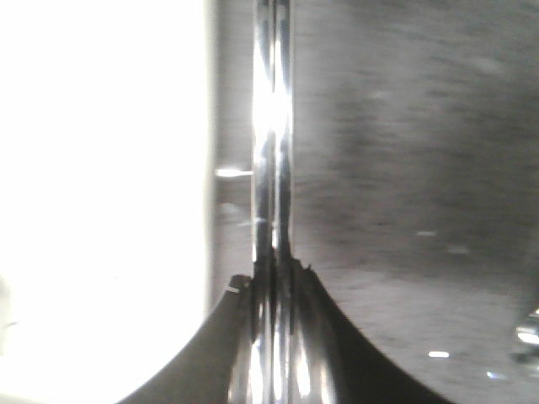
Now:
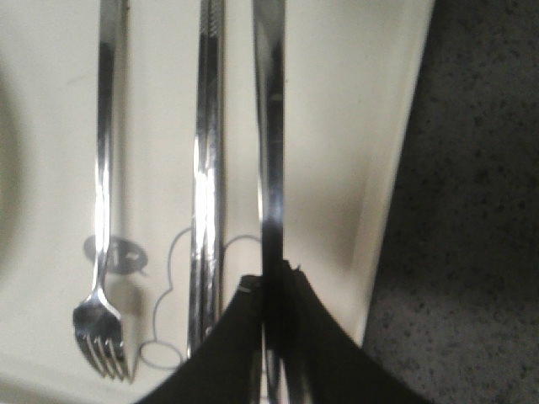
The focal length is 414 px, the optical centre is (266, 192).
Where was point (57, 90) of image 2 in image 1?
out of view
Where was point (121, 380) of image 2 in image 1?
out of view
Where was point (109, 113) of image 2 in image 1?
out of view
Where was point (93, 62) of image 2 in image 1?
out of view
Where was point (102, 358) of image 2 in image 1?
out of view
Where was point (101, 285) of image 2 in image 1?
out of view
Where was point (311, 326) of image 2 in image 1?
on the gripper
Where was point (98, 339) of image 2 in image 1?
out of view
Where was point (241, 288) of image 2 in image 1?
on the gripper
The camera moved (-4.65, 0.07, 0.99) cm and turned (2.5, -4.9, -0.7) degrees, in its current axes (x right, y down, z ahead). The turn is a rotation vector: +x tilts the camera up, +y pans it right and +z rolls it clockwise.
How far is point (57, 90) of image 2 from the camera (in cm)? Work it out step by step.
Match in image 1: out of view, so can't triangulate
Estimated depth ≈ 18.2 cm
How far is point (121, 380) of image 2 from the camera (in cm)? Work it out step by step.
Match in image 1: out of view, so can't triangulate
Estimated depth ≈ 20.1 cm
